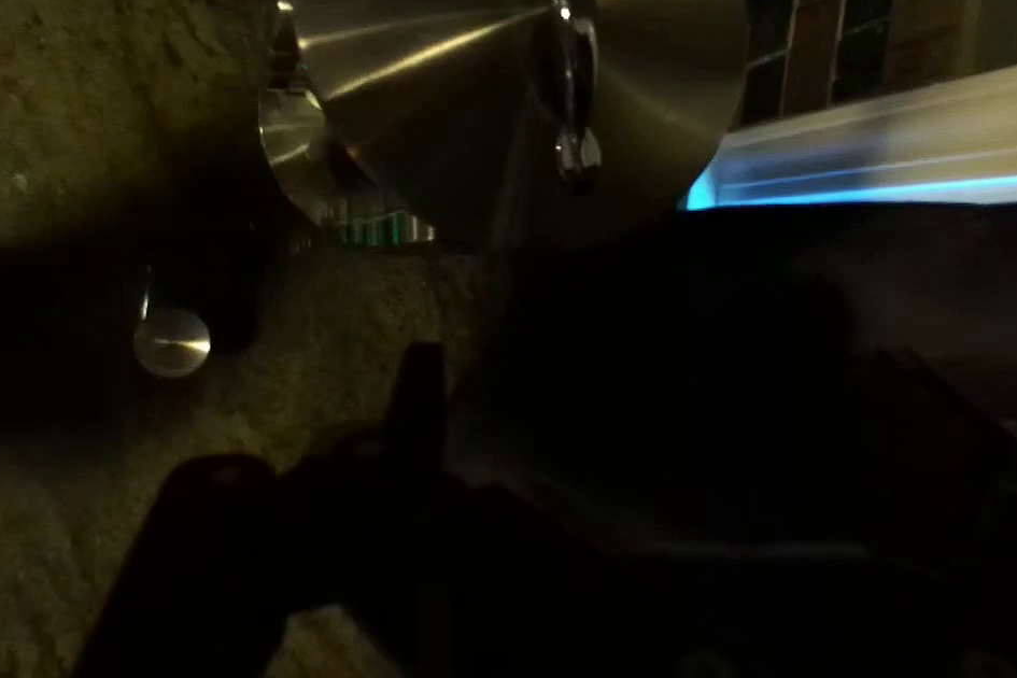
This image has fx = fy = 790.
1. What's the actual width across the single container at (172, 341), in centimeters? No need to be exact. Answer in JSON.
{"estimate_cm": 5}
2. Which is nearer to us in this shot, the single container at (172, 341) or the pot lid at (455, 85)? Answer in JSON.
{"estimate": "pot lid"}
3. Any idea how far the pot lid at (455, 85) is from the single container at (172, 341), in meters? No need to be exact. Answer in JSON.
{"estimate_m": 0.29}
